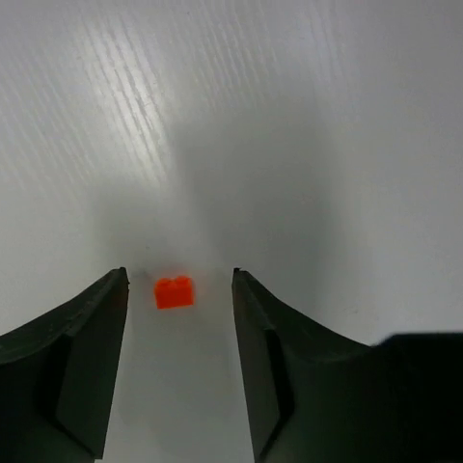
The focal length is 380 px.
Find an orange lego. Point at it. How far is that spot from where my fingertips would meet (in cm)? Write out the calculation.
Where the fingertips would meet: at (178, 279), depth ≈ 14.9 cm
Orange lego: at (174, 293), depth ≈ 16.4 cm
Ahead = object depth - fingertip depth = 16.4 - 14.9 = 1.5 cm
Right of the fingertips ≈ -0.3 cm
Down from the fingertips ≈ 0.8 cm
Total distance = √(ahead² + right² + down²) = √(1.5² + (-0.3)² + 0.8²) = 1.7 cm
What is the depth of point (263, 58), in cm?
14.6
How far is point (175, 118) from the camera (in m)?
0.151
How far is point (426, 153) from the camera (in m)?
0.154
